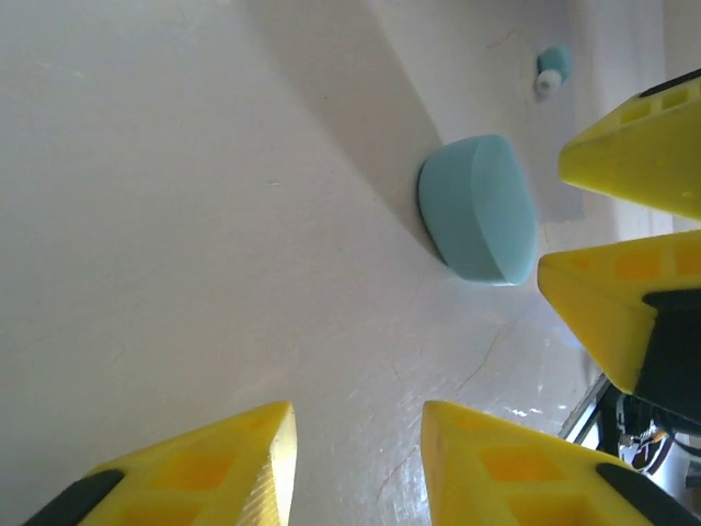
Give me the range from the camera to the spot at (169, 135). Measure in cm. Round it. Somewhere near 9 cm.
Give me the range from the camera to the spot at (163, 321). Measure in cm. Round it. Somewhere near 9 cm.
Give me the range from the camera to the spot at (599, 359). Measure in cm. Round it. Somewhere near 12 cm.
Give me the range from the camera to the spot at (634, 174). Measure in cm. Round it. Somewhere near 16 cm.
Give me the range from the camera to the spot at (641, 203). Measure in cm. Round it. Somewhere near 17 cm.
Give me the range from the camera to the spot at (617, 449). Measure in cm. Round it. Somewhere near 33 cm.
